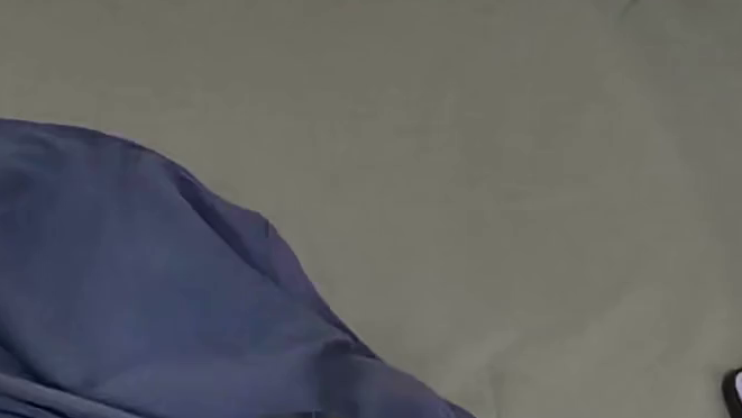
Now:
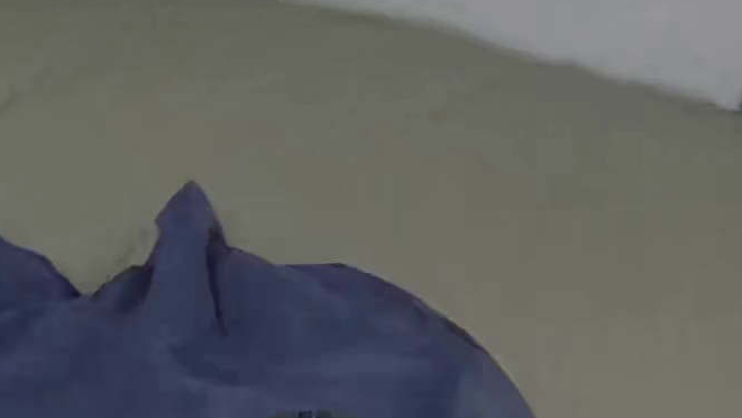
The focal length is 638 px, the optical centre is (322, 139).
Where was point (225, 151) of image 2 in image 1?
[26, 1]
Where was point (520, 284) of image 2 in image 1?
[276, 42]
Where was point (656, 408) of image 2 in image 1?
[396, 104]
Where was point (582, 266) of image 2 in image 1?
[330, 23]
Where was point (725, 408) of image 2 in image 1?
[460, 99]
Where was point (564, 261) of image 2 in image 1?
[314, 21]
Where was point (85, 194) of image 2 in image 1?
out of view
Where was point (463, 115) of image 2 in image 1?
out of view
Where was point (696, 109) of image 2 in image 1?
out of view
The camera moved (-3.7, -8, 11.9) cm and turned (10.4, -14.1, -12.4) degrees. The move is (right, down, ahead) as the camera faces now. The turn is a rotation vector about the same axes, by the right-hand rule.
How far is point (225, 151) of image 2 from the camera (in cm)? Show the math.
In image 1: (26, 1)
Lens distortion: too large to triangulate
Depth by eye ~ 54.7 cm
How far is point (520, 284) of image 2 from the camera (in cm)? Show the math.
In image 1: (276, 42)
Lens distortion: too large to triangulate
Depth by eye ~ 43.3 cm
